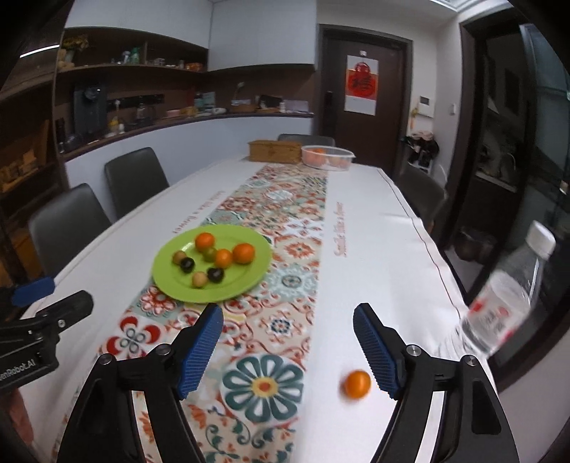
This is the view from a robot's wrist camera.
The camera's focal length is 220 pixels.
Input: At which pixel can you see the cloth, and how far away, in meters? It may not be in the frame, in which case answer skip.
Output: (374, 271), 0.381 m
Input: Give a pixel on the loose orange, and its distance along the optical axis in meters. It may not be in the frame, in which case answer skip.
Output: (357, 383), 0.191 m
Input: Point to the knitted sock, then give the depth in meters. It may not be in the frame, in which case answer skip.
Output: skip
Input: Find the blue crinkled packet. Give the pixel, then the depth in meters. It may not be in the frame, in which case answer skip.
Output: skip
